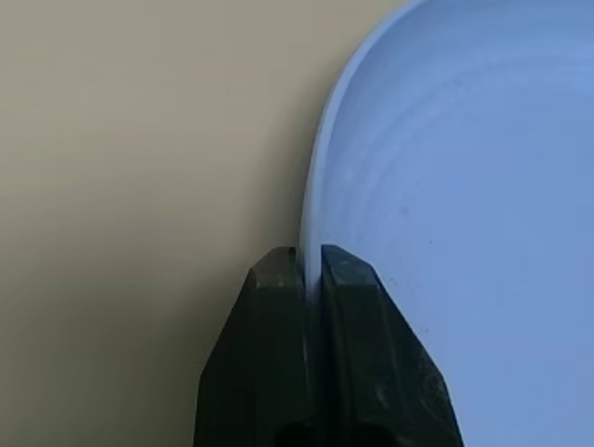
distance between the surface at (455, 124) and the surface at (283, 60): 4.7 cm
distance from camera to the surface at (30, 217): 13.8 cm
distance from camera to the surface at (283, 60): 16.8 cm
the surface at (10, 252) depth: 13.4 cm
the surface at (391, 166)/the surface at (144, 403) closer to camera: the surface at (144, 403)
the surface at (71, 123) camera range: 14.9 cm
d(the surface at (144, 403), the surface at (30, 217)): 4.7 cm
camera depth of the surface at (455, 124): 15.5 cm
